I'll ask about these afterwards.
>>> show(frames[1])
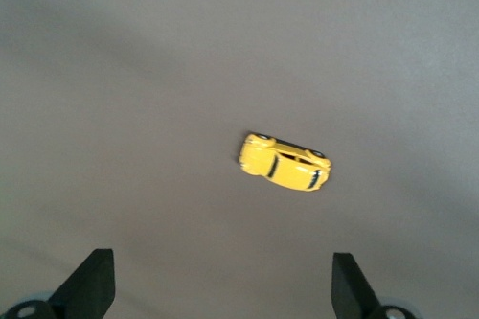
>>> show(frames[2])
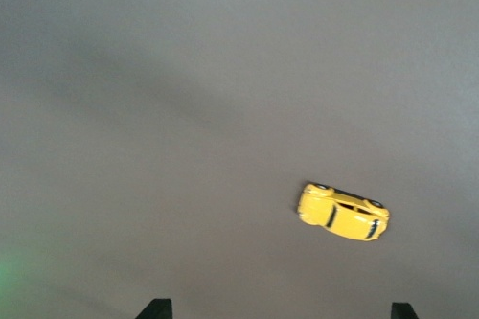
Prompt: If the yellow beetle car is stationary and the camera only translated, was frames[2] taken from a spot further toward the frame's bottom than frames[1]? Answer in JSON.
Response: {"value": "no"}

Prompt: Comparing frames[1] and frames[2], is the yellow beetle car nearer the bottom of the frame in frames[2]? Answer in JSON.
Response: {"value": "yes"}

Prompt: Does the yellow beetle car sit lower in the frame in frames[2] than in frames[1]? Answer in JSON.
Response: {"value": "yes"}

